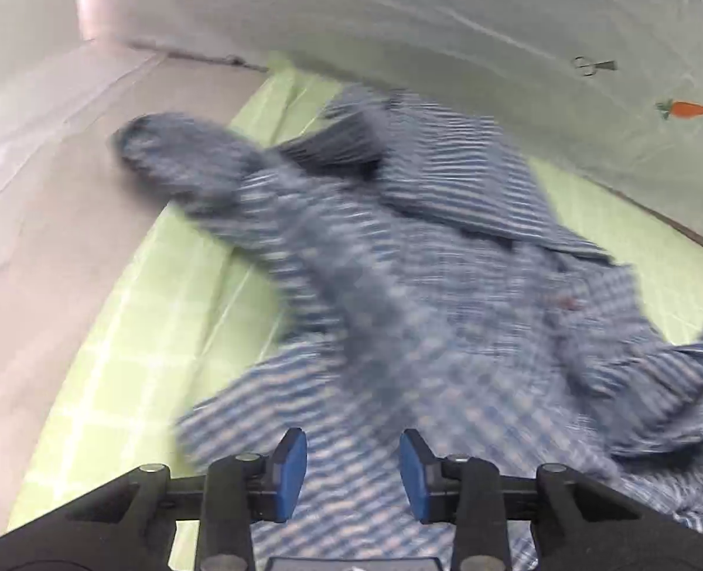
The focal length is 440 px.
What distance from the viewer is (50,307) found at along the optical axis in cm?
29.0

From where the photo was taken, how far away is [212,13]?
1.754ft

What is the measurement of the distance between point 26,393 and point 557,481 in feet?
1.067

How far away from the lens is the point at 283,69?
1.918ft

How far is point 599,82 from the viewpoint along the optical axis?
419mm

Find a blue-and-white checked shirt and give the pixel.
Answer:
(412, 284)

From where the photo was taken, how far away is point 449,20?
435 millimetres

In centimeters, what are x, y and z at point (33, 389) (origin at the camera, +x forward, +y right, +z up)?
(24.5, -23.0, -6.9)

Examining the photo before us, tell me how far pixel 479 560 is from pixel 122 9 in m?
0.807

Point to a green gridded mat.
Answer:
(131, 354)

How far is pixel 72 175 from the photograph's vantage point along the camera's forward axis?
387mm

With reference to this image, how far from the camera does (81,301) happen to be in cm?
29.9

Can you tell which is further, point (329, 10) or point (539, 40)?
point (329, 10)

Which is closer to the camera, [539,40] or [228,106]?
[539,40]

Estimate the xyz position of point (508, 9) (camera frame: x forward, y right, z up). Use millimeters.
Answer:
(393, 173, 314)

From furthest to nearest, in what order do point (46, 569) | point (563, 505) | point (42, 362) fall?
point (42, 362) > point (563, 505) > point (46, 569)

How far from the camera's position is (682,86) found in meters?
0.364

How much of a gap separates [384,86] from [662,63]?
1.211ft
